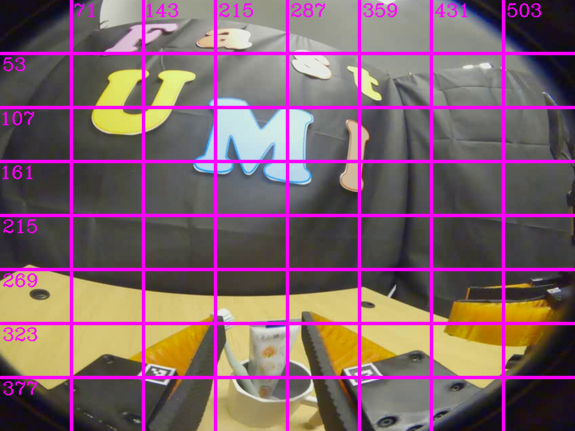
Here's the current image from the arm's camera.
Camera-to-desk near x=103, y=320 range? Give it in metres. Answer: 0.264 metres
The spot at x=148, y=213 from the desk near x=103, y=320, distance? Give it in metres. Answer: 0.380 metres
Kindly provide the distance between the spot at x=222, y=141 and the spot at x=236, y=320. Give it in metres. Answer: 0.605 metres
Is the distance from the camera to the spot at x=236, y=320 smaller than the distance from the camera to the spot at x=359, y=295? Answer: Yep
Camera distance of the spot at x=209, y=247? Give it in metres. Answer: 0.620 metres
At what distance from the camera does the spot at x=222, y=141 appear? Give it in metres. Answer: 0.653 metres
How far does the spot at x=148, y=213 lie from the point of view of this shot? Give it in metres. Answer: 0.546 metres
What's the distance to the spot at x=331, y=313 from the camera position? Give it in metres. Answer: 0.551 metres
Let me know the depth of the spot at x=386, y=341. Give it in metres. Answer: 0.397 metres
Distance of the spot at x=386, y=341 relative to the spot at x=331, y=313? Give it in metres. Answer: 0.195 metres
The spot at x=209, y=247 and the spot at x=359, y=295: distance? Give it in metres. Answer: 0.573 metres
